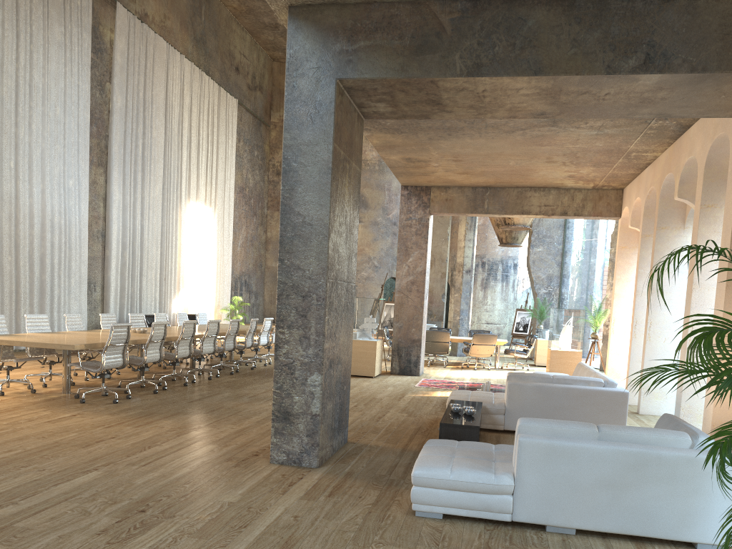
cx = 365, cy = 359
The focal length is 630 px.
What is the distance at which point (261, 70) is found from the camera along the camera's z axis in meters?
25.8

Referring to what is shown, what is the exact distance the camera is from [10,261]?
12943 millimetres

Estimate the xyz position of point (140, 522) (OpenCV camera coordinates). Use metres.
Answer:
(-1.41, 1.02, 3.94)

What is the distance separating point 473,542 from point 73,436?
13.7 ft

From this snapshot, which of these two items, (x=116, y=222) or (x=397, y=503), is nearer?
(x=397, y=503)

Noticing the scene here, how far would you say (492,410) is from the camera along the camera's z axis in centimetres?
739

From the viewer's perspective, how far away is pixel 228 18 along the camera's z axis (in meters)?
22.4

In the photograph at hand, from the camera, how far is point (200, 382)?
1031cm

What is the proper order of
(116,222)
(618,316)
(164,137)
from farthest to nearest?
(164,137) → (116,222) → (618,316)

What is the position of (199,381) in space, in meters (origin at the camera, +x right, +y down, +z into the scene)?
(-2.77, 0.37, 10.48)

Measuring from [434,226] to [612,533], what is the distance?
16.2 m

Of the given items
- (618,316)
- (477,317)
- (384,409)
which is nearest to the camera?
(384,409)

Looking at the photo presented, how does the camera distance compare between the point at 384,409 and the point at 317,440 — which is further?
the point at 384,409

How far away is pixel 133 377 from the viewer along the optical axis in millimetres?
10480

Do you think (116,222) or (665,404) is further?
(116,222)

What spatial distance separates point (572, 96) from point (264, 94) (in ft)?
77.4

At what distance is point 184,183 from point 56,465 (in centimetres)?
1642

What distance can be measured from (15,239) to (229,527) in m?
11.8

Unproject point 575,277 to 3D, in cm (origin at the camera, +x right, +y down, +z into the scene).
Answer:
(1697, -669, 5099)

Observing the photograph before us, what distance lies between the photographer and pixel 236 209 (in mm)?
24304

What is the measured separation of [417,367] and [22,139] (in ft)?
31.1

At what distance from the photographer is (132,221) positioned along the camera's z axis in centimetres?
1723

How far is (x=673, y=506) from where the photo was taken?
157 inches
